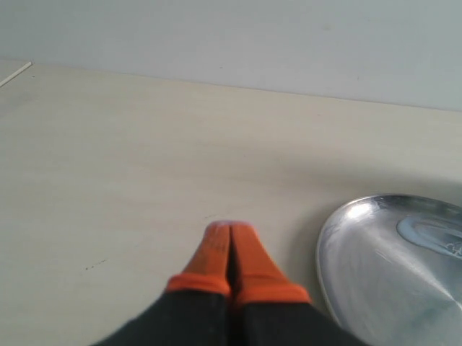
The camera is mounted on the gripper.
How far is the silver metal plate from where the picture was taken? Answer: I'd estimate 13.6 in.
